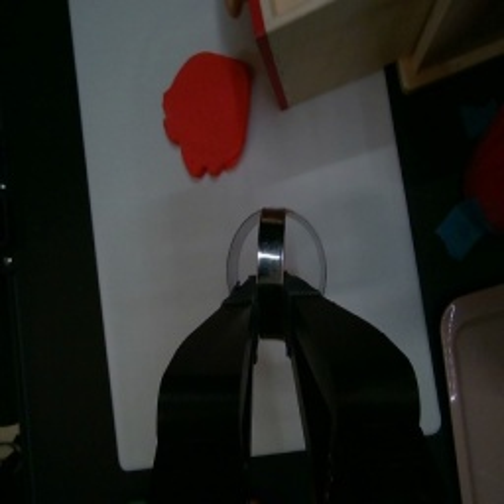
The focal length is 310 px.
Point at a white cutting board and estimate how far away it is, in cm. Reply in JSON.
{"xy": [119, 296], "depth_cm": 25.2}
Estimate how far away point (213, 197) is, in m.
0.237
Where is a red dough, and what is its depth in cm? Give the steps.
Pixel: (207, 109)
Endpoints: (164, 115), (249, 115)
Apparent span = 249 − 164 = 85 px
Physical span ≈ 6.9 cm
Distance from the camera = focal length × physical span ÷ apparent span = 310 × 6.9 ÷ 85 = 25.2 cm
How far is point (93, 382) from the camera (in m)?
0.258
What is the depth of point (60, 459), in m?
0.260
